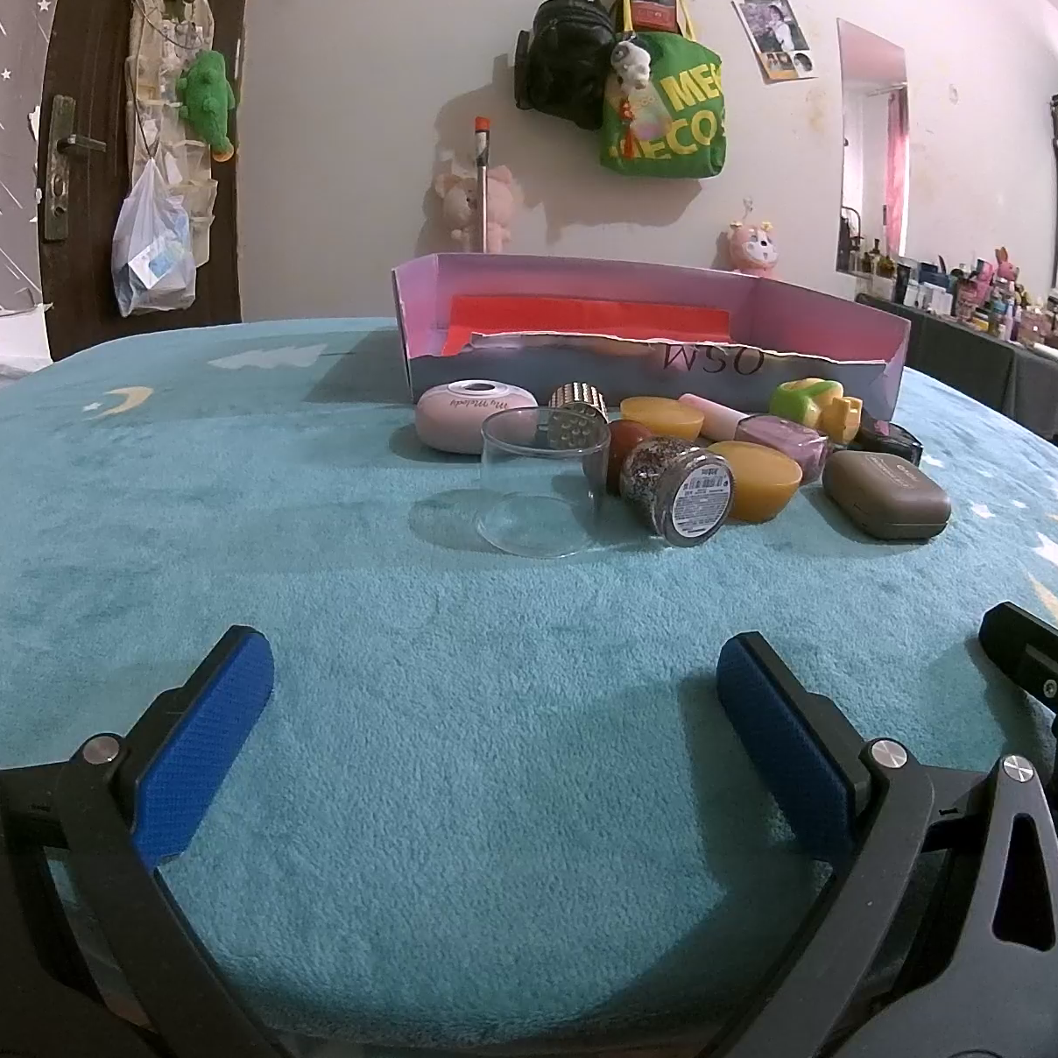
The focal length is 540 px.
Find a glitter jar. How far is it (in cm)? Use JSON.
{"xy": [679, 486], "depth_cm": 15.1}
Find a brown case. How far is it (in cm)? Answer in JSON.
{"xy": [888, 497], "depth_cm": 15.4}
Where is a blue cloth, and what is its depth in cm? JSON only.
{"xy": [494, 814], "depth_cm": 8.1}
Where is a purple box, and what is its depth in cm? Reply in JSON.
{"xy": [791, 332], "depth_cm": 40.5}
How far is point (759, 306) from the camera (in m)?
0.451
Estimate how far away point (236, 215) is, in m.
1.244
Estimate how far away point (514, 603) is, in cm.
13.5
